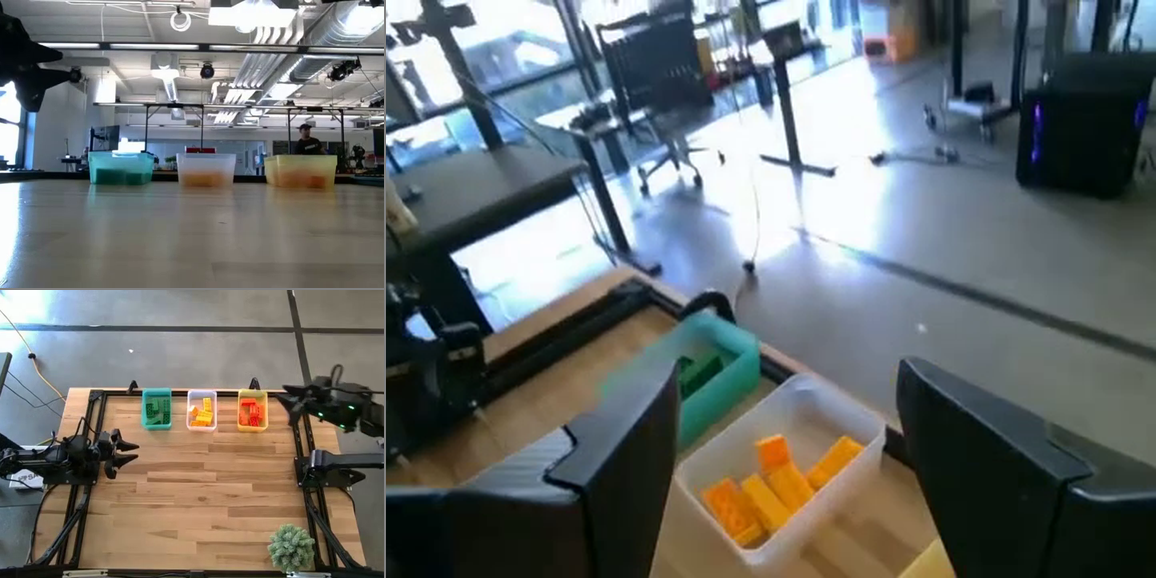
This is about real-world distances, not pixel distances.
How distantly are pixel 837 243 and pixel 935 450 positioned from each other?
2.607m

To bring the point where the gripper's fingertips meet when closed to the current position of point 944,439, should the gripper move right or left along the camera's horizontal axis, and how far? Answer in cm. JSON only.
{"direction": "right", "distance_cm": 2.3}

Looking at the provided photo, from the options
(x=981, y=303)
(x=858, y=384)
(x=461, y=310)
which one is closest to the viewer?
(x=461, y=310)

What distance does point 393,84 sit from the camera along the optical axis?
104.7 cm

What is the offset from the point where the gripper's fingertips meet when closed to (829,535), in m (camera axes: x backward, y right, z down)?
(-0.388, 0.050, 0.216)

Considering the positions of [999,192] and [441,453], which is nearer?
[441,453]

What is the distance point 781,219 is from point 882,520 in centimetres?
256.4

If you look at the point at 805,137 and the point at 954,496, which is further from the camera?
the point at 805,137

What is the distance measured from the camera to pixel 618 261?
9.007 ft

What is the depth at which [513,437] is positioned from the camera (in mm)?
677

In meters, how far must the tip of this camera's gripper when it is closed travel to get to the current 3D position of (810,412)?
0.524

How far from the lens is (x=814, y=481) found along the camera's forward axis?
52.7 cm

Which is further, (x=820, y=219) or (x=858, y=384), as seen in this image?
(x=820, y=219)

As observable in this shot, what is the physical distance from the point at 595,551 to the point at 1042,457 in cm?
5.6

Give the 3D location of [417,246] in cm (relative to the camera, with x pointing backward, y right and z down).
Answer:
(-94.2, -66.6, -8.0)

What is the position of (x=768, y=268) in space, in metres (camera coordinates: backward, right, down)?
(-2.565, -0.014, -0.098)

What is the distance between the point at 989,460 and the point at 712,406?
0.576m

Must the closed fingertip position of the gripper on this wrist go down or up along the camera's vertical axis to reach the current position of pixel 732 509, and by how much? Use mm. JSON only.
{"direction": "down", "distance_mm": 198}

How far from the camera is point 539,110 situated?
346.2cm

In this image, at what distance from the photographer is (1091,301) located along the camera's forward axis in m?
2.017

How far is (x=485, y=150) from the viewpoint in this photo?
142.7 cm

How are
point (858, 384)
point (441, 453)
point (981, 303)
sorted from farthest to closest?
point (981, 303) → point (858, 384) → point (441, 453)

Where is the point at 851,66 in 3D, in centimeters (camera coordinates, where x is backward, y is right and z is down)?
(-514.3, 78.9, -218.0)

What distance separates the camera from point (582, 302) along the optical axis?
901 millimetres

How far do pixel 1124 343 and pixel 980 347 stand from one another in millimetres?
457

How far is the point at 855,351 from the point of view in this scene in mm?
1973

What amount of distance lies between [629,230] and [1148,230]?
8.822ft
